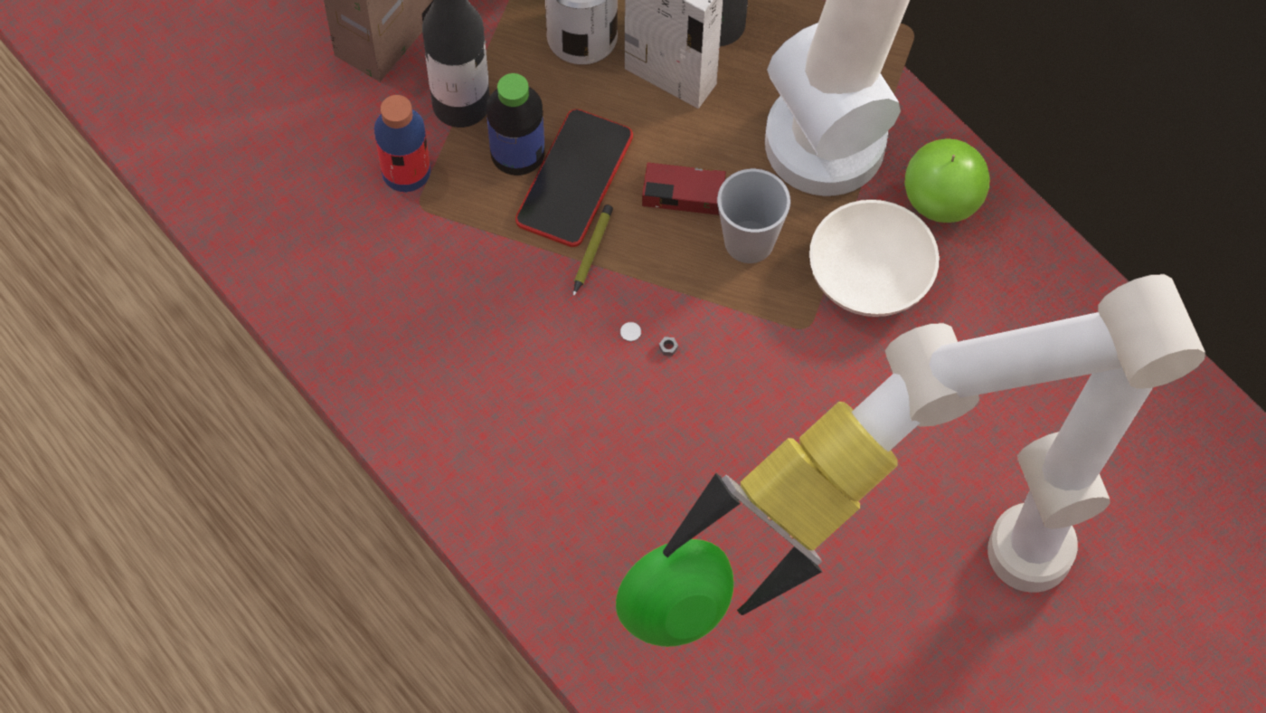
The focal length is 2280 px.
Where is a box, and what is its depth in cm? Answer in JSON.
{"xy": [682, 188], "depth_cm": 228.5}
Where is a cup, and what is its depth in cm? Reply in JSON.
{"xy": [752, 213], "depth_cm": 228.2}
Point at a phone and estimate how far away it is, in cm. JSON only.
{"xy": [574, 177], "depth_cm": 230.7}
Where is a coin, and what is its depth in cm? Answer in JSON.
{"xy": [630, 331], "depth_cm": 223.9}
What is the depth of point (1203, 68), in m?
2.506
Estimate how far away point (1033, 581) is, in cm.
209.8
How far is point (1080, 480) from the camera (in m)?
1.926
